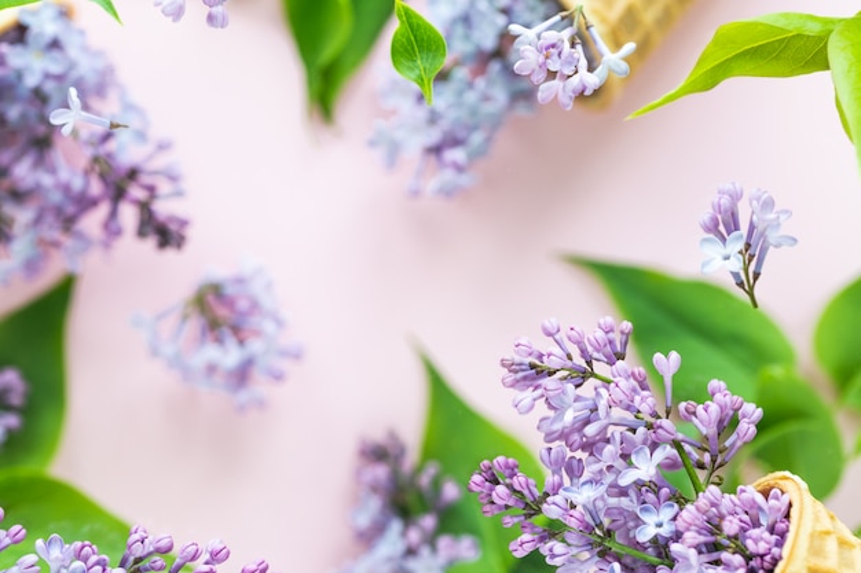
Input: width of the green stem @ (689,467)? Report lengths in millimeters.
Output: 2 millimeters
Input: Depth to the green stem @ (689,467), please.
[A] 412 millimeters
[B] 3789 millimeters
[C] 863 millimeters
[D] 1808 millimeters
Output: [A]
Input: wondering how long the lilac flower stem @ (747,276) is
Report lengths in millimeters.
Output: 16 millimeters
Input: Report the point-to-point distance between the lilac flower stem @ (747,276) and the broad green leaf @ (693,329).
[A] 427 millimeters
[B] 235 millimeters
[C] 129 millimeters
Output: [C]
